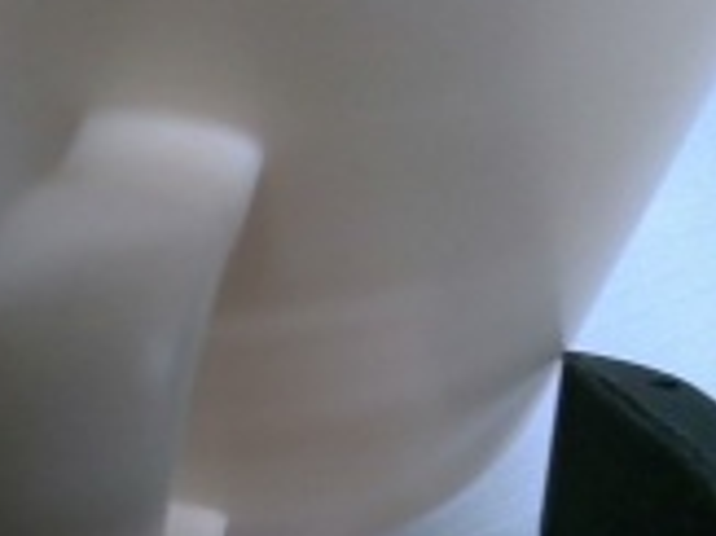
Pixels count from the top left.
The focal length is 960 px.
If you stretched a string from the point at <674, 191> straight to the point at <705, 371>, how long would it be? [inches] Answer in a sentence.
Measured point to point, the point at <674, 191> and the point at <705, 371> are 1.4 in apart.
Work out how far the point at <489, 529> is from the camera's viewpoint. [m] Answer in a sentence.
From the lens, the point at <489, 529> is about 0.128 m away.
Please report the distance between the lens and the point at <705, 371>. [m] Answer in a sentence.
The point at <705, 371> is at a depth of 0.149 m.
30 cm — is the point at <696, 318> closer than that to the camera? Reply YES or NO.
YES
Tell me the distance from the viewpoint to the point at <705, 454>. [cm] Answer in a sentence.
The estimated depth of the point at <705, 454> from the camera is 7.9 cm.
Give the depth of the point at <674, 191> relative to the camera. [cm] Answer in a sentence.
From where the picture was taken, the point at <674, 191> is about 17.0 cm away.
